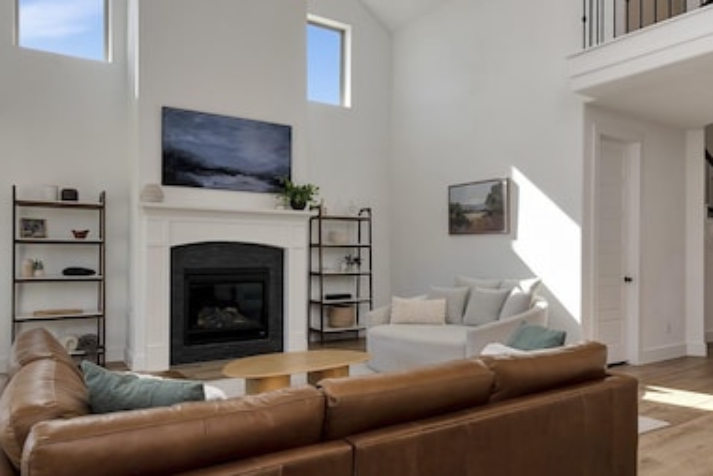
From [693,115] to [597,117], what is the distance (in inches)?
46.2

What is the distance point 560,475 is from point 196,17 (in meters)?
5.38

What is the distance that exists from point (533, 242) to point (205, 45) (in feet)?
13.1

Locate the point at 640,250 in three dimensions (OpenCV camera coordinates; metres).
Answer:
(2.95, 0.13, 5.78)

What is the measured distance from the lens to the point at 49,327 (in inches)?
218

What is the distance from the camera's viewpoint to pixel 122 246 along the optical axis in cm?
588

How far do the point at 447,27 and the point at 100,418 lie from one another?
6.64m

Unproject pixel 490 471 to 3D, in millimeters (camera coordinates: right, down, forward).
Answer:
(508, 887, 2085)

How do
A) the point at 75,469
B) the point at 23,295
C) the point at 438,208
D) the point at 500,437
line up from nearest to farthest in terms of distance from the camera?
the point at 75,469, the point at 500,437, the point at 23,295, the point at 438,208

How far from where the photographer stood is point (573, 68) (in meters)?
5.03

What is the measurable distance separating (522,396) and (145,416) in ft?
4.98

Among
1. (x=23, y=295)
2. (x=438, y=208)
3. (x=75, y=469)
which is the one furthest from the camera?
(x=438, y=208)

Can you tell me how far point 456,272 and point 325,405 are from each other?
513 cm

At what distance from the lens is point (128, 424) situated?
1479mm

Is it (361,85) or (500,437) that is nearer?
(500,437)

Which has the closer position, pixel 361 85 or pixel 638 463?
pixel 638 463

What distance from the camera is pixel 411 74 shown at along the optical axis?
7666 mm

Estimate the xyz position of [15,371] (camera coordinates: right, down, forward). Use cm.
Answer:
(-136, 54, 218)

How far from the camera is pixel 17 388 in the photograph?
1.74 meters

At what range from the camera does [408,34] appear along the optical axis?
25.4 feet

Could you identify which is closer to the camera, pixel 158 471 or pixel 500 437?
pixel 158 471

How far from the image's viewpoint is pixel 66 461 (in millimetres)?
1358

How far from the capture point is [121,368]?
18.3 ft
